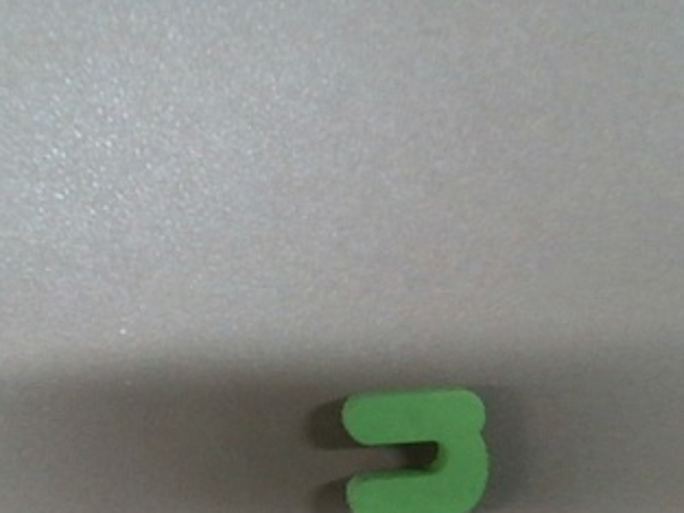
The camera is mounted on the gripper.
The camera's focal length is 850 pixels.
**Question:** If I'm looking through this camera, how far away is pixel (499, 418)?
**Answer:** 6.1in or so.

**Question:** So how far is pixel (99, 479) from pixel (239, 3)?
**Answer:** Best guess: 3.4in.

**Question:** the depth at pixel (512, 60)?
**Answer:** That's 6.1in.

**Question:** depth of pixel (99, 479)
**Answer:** About 5.7in from the camera.

